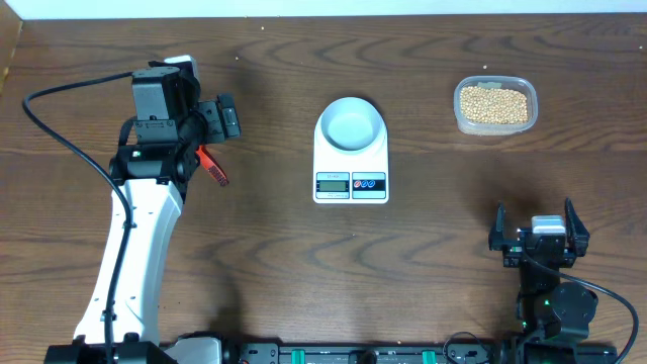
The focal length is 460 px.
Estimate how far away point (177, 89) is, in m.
0.57
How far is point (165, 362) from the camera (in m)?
0.43
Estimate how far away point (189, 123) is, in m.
0.63
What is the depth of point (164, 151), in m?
0.53
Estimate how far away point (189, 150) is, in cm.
56.4
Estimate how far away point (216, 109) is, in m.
0.68
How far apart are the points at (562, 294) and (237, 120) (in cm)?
51.3
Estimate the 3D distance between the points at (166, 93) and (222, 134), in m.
0.15
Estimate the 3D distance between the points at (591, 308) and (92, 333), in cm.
57.1
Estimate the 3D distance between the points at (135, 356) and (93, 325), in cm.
5.5
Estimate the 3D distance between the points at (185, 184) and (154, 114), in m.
0.09
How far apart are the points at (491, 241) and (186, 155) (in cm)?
47.0
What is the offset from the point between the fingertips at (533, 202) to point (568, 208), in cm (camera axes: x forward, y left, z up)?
-3.7, -3.8, -0.8
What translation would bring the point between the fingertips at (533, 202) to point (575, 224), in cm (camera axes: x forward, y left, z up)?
-6.2, -3.5, -3.1
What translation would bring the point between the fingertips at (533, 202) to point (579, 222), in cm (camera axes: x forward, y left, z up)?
-6.2, -4.2, -2.8
